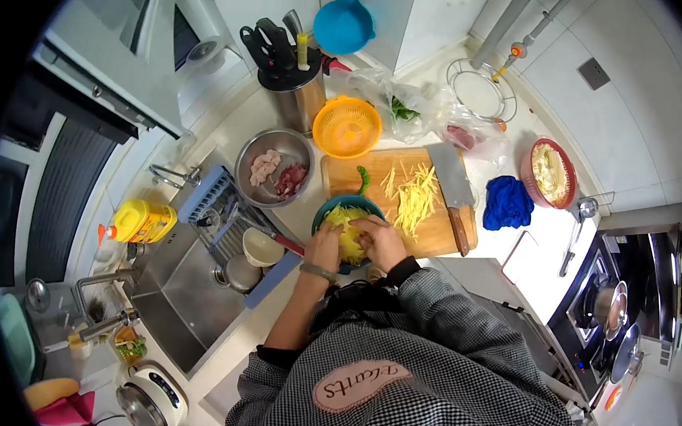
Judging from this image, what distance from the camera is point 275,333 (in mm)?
363

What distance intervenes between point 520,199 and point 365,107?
54.0cm

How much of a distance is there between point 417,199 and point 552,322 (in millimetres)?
698

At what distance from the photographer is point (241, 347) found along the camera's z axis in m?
0.584

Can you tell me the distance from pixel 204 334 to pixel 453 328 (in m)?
0.891

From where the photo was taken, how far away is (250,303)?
615 mm

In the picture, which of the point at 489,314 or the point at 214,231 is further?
the point at 214,231

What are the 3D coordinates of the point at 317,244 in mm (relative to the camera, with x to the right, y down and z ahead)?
(-41, 54, 430)

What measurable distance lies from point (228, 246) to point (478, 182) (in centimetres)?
78.2

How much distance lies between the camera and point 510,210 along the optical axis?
61.0 cm

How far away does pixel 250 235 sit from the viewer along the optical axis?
699 mm

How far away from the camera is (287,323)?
0.366 metres

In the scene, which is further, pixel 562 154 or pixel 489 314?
pixel 562 154

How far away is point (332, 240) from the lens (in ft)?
1.439

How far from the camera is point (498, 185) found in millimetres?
619

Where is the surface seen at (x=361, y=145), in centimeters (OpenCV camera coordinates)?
(5.2, -17.9, 63.8)

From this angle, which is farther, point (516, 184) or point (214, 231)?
point (214, 231)

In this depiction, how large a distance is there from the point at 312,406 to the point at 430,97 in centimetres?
73.2

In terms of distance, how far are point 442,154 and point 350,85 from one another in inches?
12.29

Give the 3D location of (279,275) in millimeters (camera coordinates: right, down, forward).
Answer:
(-163, 162, 617)

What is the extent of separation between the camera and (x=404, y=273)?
43.6 centimetres
